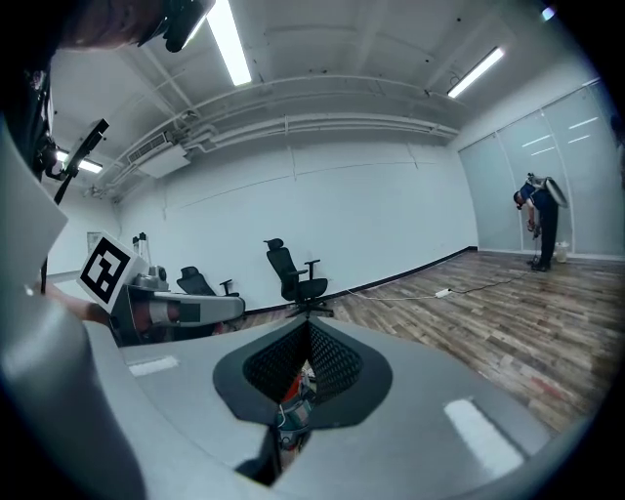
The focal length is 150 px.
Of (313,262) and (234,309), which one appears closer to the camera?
(234,309)

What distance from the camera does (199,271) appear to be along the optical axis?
2234 millimetres

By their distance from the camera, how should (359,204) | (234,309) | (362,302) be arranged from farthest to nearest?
(359,204), (362,302), (234,309)

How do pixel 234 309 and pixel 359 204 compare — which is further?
pixel 359 204

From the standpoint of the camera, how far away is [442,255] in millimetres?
2514

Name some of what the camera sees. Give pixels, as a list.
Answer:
- orange vacuum [290,394]

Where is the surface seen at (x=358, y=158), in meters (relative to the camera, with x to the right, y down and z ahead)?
(0.861, -1.550, 2.350)

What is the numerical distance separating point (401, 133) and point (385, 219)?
2.042 meters

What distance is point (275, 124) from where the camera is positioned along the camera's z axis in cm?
172.9

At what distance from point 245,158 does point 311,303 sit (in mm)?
2600

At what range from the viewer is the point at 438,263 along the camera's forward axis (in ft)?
8.221

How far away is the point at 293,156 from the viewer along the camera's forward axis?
2.279 meters

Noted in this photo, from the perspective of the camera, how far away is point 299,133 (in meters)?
2.276

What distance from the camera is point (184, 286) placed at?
1806mm

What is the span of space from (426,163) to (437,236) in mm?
1573

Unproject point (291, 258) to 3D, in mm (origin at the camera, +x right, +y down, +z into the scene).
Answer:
(-302, 202, 2316)

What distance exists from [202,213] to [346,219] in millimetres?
2461

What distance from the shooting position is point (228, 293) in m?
2.233
